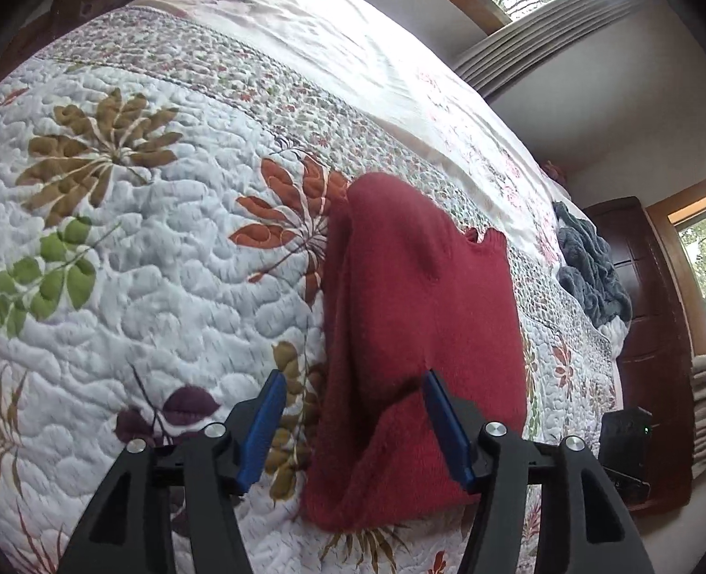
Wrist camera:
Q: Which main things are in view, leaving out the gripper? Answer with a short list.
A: Bed, patterned quilt, red folded cloth, crumpled grey cloth, curtains, windows
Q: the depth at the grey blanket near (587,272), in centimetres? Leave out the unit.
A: 80.9
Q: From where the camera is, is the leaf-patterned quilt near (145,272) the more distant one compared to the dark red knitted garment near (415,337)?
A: no
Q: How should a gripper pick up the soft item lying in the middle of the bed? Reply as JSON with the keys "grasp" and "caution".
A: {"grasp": "pinch a thick fold of the fabric and lift slowly", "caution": "avoid catching the bedspread underneath"}
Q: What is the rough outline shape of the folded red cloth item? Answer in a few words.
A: Roughly rectangular
